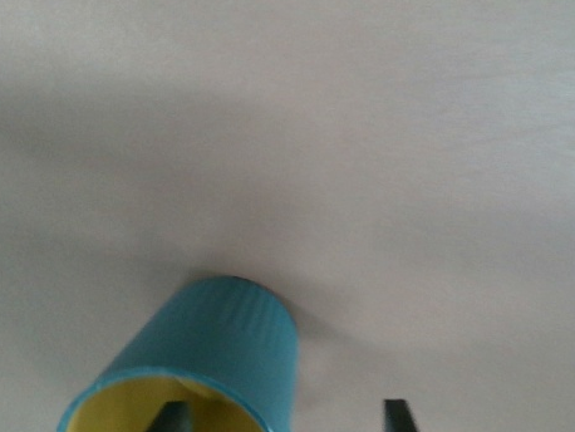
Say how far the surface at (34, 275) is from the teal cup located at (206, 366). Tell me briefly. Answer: About 139 millimetres apart.
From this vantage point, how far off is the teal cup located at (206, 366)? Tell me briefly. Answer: Approximately 166 millimetres.
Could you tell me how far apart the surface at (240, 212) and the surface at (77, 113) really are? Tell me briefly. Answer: Around 89 millimetres, point to point.
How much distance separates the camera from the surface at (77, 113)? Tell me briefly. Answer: Depth: 236 millimetres.
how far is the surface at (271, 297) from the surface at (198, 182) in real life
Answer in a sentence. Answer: The distance is about 67 millimetres.
